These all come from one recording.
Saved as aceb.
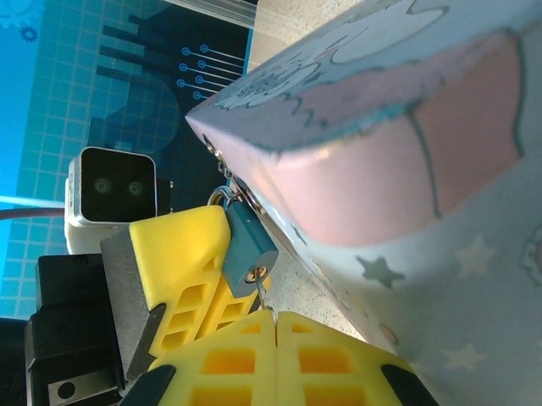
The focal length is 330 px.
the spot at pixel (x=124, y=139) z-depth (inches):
28.0
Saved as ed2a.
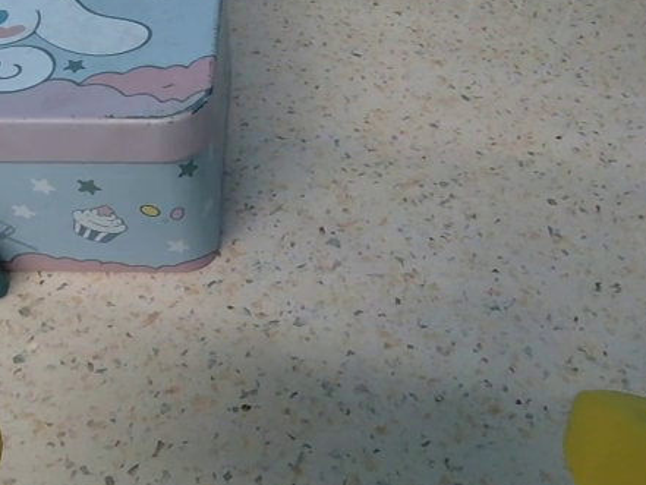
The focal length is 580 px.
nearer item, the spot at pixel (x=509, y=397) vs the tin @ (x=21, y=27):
tin @ (x=21, y=27)
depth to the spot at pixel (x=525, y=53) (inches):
11.6
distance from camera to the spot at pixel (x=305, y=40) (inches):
11.4
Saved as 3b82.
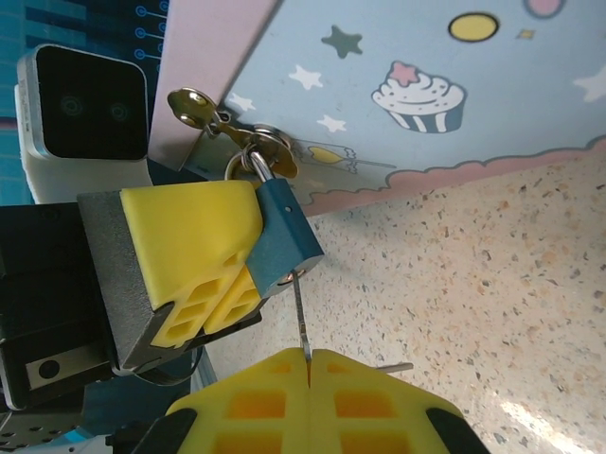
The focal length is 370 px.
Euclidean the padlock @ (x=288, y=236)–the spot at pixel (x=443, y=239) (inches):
3.5
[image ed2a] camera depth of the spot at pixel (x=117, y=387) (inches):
6.9
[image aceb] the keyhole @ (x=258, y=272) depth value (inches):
4.5
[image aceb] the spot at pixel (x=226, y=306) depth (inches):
5.2
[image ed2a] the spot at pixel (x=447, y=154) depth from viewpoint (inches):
9.7
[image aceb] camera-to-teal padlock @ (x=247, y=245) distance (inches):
4.3
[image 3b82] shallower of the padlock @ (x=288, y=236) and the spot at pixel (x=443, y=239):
padlock @ (x=288, y=236)
